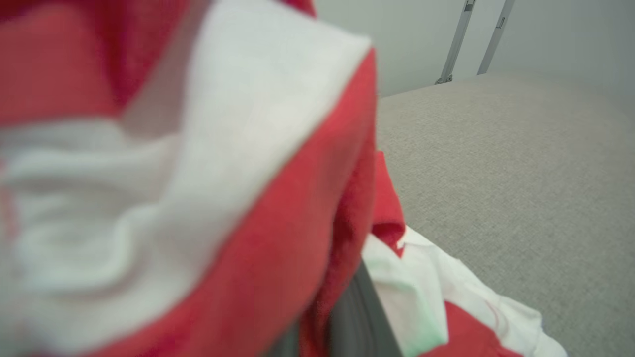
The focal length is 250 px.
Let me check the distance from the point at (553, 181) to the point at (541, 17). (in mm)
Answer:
822 millimeters
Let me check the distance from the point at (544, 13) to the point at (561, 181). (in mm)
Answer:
812 millimeters
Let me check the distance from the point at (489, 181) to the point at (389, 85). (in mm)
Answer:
717 millimeters
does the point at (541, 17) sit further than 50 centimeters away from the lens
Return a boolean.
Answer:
True
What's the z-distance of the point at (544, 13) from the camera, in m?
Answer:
0.702 meters
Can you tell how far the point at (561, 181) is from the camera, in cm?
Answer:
25.8 centimeters
